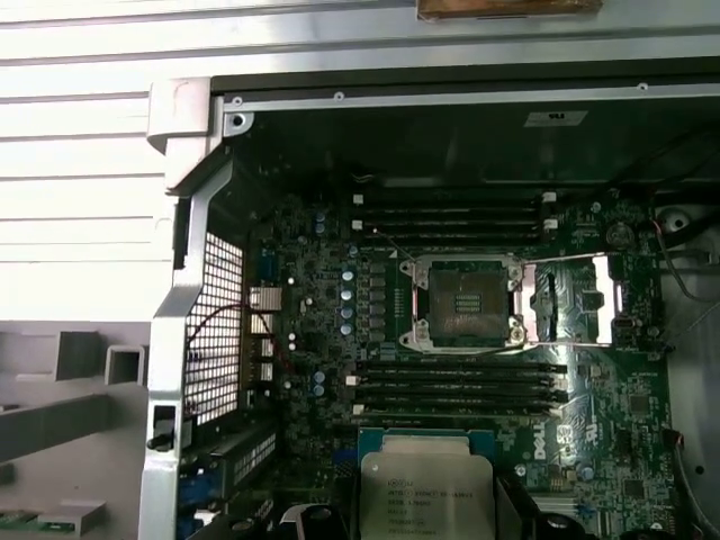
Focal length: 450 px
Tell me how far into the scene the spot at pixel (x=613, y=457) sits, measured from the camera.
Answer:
Roughly 12.3 inches.
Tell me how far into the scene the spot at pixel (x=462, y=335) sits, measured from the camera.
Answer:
Roughly 13.0 inches.
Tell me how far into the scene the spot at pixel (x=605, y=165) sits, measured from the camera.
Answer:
Roughly 11.5 inches.
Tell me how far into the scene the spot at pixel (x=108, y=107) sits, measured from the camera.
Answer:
Roughly 15.9 inches.
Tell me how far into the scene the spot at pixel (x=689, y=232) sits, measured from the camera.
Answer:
Roughly 13.1 inches.
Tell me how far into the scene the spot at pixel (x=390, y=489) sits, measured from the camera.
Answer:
Roughly 5.6 inches.
